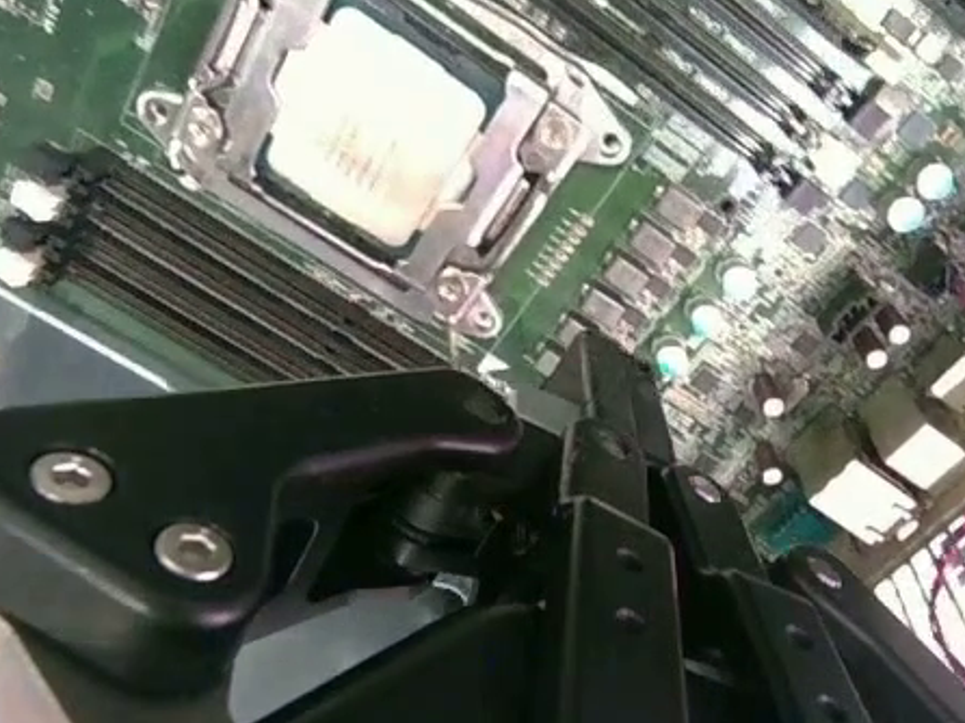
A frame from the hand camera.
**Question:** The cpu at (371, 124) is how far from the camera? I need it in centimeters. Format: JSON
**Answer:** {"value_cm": 19.9}

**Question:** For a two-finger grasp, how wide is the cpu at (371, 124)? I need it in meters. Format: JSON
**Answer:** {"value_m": 0.048}

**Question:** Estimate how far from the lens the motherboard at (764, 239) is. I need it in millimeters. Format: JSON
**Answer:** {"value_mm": 216}

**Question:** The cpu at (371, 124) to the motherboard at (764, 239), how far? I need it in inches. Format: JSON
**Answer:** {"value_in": 3.9}

